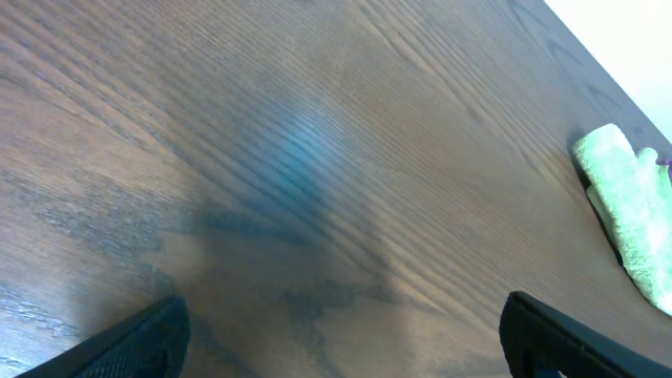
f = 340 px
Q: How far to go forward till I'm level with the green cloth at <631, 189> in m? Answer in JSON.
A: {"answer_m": 0.258}
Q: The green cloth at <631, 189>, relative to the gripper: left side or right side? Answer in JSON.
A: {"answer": "right"}
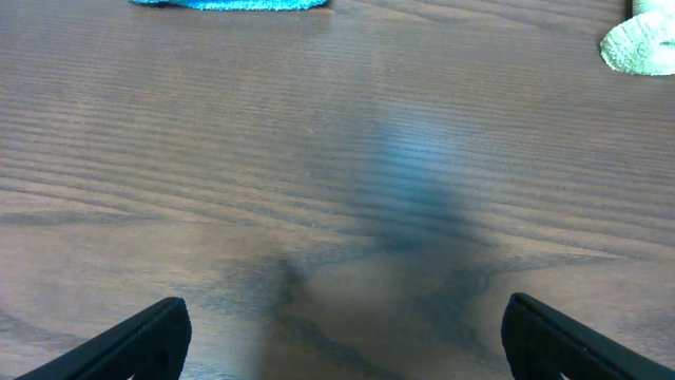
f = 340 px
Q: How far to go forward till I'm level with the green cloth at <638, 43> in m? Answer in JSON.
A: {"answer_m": 0.188}
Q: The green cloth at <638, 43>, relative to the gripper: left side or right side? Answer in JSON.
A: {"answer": "right"}
